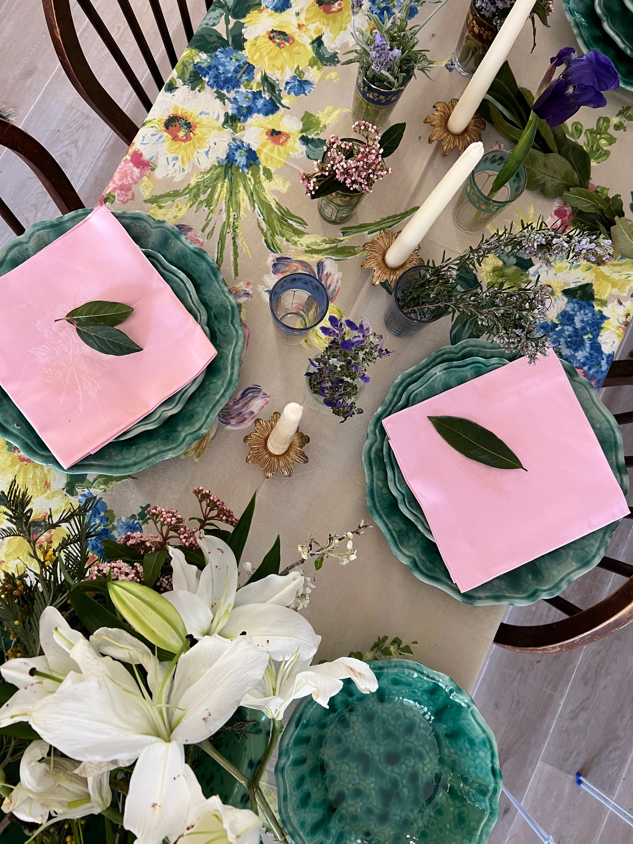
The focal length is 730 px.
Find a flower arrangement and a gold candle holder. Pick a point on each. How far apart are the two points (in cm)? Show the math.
Flower arrangement: at (504, 296), depth ≈ 65.8 cm
Gold candle holder: at (268, 456), depth ≈ 71.5 cm
Difference in the image plane ≈ 26.2 cm
Depth difference = 71.5 - 65.8 = 5.7 cm
Straight-line distance = sqrt(difference in the image plane^2 + depth difference^2) = sqrt(26.2^2 + 5.7^2) = 26.8 cm
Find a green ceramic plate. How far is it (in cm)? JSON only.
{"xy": [199, 317], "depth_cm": 68.6}
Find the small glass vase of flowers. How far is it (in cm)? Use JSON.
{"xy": [343, 367], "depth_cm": 65.1}
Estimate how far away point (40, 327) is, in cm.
66.2
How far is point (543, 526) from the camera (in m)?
0.70
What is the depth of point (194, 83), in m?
0.77
